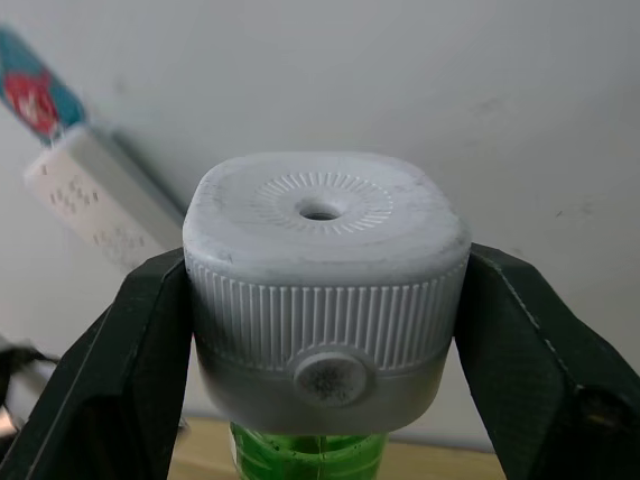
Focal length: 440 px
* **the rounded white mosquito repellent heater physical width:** 48 mm
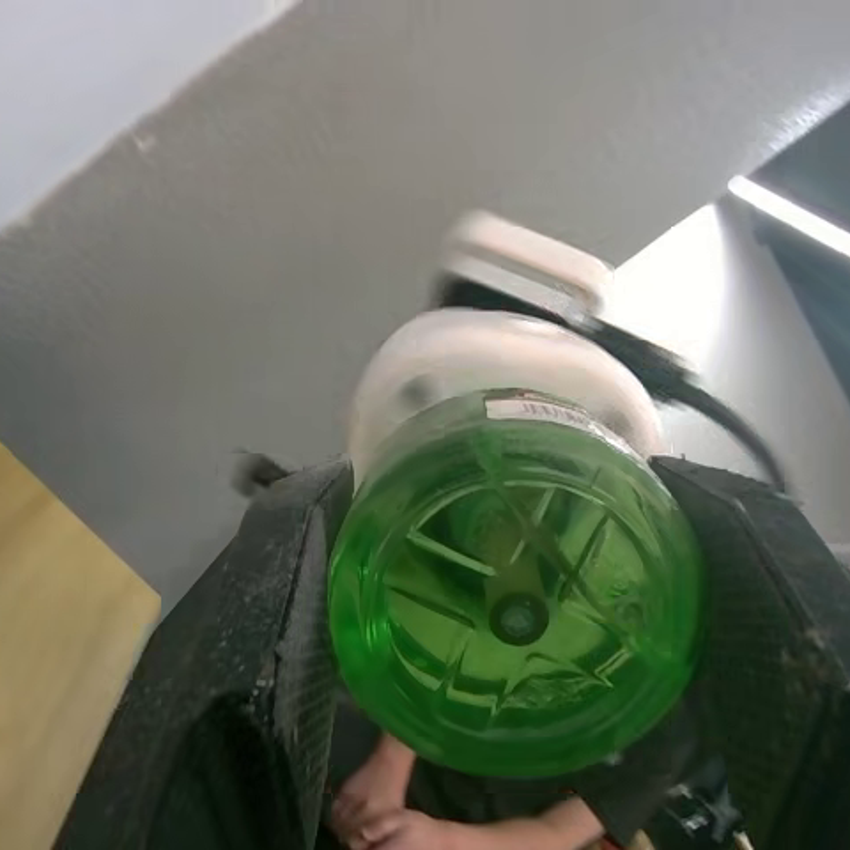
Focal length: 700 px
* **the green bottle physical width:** 42 mm
